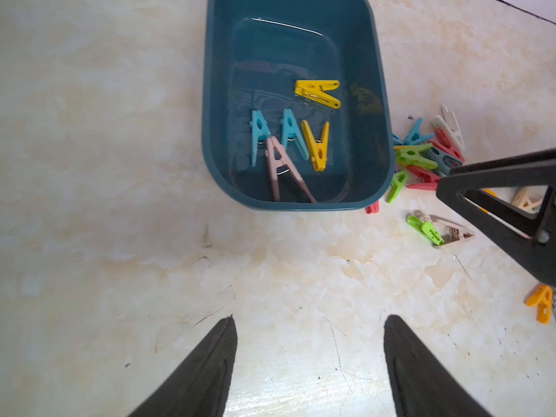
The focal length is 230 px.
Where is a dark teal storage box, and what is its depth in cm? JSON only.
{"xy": [275, 42], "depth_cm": 27.8}
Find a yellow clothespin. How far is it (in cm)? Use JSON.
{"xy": [310, 89], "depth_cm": 26.4}
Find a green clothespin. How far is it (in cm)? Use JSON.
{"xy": [423, 226], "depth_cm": 25.5}
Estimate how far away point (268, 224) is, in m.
0.232
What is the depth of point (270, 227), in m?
0.232
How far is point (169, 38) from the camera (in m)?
0.247
